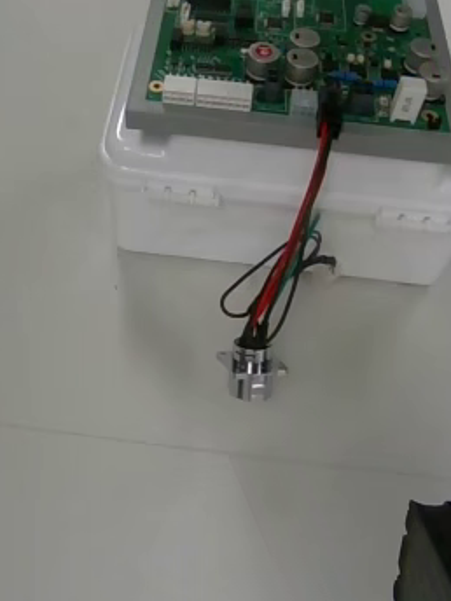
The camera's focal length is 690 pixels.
1. i need the depth for pixel <406, 110>
About 37.1 centimetres.
2. what's the real distance the plug near <329, 105> to the board near <296, 48>
About 4.6 centimetres.
3. please estimate depth for the board near <296, 48>
About 38.3 centimetres.
4. What's the camera depth reading for the plug near <329, 105>?
About 36.5 centimetres.
